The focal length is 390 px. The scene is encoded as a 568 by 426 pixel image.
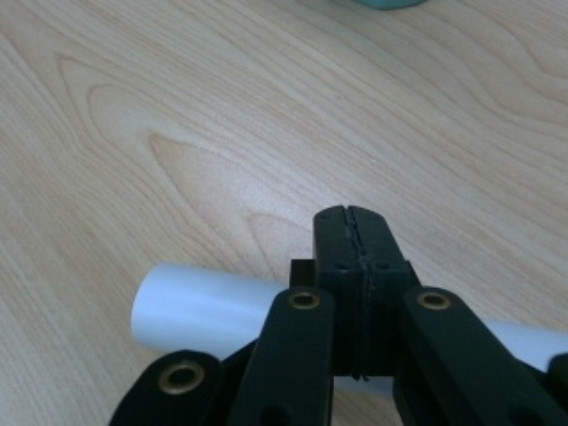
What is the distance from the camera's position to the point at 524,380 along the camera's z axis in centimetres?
4.9

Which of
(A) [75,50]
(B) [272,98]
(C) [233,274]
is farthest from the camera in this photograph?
(A) [75,50]

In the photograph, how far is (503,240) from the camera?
121 mm

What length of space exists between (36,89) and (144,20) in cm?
5.8

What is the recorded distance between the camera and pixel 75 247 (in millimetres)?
145

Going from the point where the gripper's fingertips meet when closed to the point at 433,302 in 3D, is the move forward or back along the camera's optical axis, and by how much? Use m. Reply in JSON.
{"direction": "back", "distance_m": 0.042}

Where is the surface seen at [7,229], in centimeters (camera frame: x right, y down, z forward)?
(-10.3, 0.6, 15.3)

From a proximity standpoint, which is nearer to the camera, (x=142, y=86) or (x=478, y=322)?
(x=478, y=322)

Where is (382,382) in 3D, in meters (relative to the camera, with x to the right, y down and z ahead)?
(0.023, 0.039, 0.087)

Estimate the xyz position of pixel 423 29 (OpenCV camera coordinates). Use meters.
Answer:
(0.060, -0.079, 0.160)

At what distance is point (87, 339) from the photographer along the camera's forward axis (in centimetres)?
13.1

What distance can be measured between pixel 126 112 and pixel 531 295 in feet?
0.544

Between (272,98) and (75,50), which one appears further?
(75,50)

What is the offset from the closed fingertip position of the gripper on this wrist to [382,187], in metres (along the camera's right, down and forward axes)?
(0.018, -0.016, 0.023)

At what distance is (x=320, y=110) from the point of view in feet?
0.498

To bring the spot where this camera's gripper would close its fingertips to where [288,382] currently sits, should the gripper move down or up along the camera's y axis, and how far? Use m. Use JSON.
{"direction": "down", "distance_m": 0.016}

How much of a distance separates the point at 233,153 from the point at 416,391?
109mm

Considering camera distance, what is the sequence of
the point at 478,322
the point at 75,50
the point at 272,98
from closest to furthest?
1. the point at 478,322
2. the point at 272,98
3. the point at 75,50

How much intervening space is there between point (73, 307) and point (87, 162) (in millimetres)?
58

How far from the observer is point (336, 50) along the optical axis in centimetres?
16.3

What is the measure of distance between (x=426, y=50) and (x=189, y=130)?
10.3cm

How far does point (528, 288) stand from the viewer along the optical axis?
114mm

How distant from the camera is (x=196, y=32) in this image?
0.588 ft

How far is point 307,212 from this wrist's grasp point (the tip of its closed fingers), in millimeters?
27

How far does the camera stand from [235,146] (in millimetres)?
151
